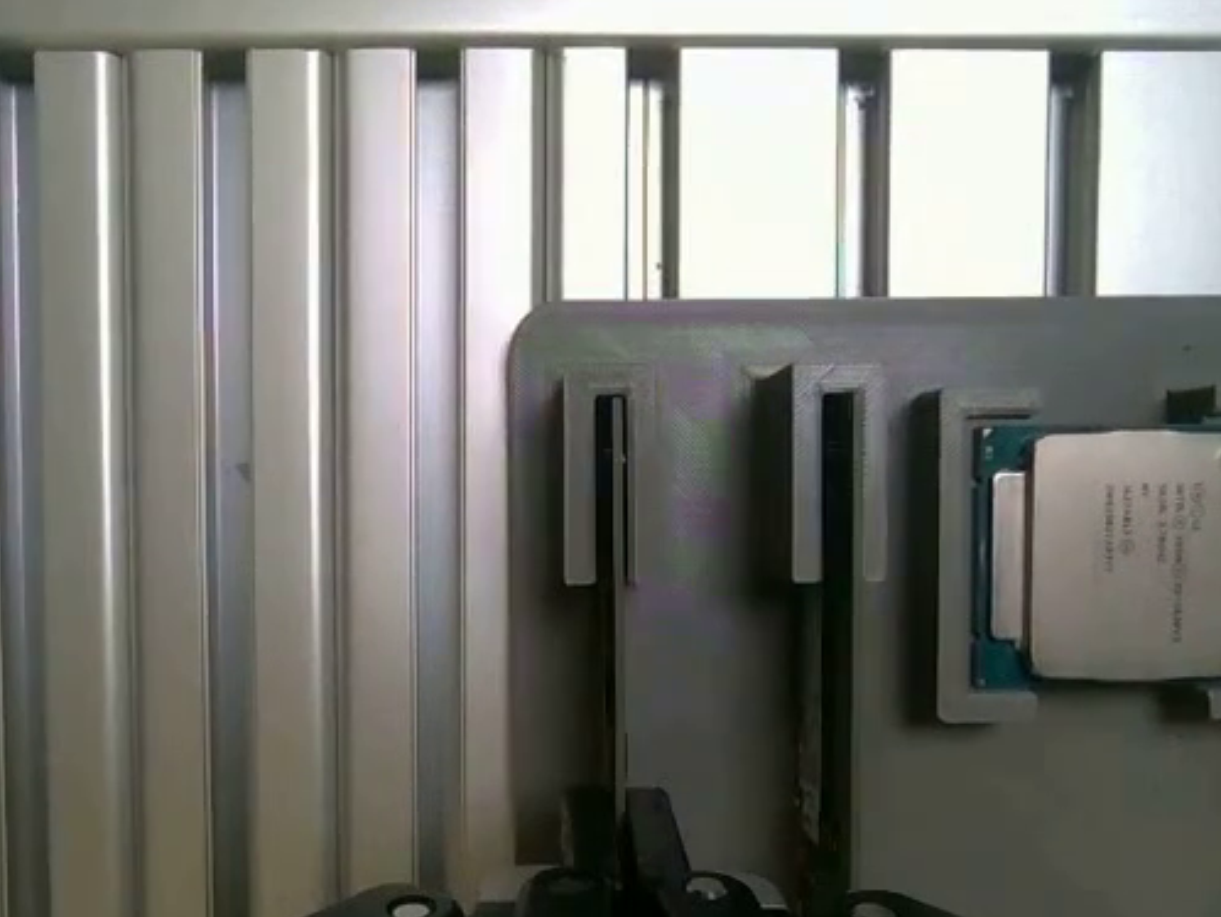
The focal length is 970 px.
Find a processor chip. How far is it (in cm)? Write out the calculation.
Location: (1141, 513)
Opposite edges: (1136, 681), (1141, 433)
Span in pixels = √((1141 − 1136)² + (681 − 433)²) = 248 px
Real span ≈ 4.2 cm
Distance = focal length × real span / span in pixels = 970 × 4.2 / 248 = 16.4 cm
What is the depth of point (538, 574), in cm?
17.9
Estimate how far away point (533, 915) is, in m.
0.104
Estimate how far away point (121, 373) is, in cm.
18.6
